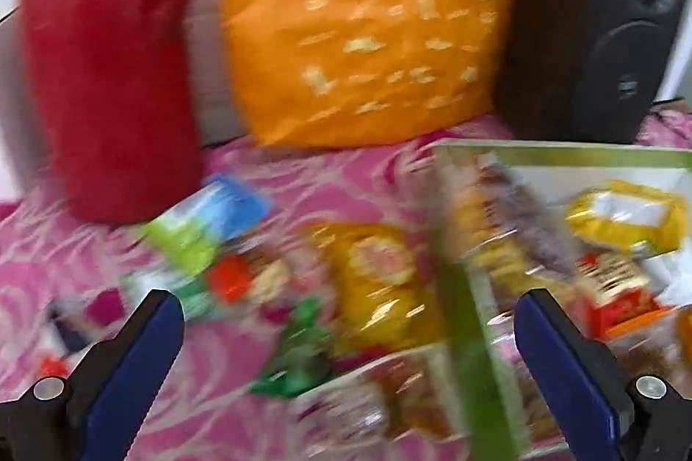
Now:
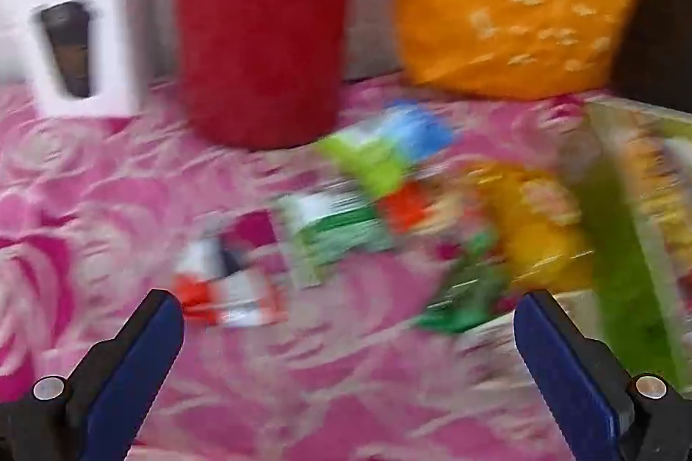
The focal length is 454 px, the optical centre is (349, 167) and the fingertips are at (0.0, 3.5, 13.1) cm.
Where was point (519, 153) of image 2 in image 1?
[376, 203]
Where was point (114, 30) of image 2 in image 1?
out of view
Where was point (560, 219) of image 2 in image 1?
[388, 280]
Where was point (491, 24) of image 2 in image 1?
[327, 79]
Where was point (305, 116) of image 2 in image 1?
[157, 190]
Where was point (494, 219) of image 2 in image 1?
[333, 279]
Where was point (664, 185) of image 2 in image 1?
[497, 236]
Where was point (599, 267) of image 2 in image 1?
[450, 319]
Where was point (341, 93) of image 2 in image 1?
[202, 159]
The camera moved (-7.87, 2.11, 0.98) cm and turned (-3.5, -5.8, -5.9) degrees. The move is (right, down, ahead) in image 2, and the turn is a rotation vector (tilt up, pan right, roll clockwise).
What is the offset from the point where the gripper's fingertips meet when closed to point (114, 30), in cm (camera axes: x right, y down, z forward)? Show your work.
In image 1: out of view, so can't triangulate
Depth by eye: about 28.7 cm
Right of the camera: about -17.1 cm
Down from the camera: about -10.0 cm
From the fingertips = (right, down, depth) - fingertips = (-17.1, -10.0, 28.7) - (0.0, 3.5, 13.1) = (-17.1, -13.5, 15.6) cm
Between the fingers? no
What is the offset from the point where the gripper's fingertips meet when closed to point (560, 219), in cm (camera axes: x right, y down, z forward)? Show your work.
In image 1: (388, 280)
Lens distortion: too large to triangulate
Depth by eye: about 24.7 cm
Right of the camera: about 12.5 cm
Down from the camera: about 3.1 cm
From the fingertips = (right, down, depth) - fingertips = (12.5, 3.1, 24.7) - (0.0, 3.5, 13.1) = (12.5, -0.4, 11.6) cm
Between the fingers? no
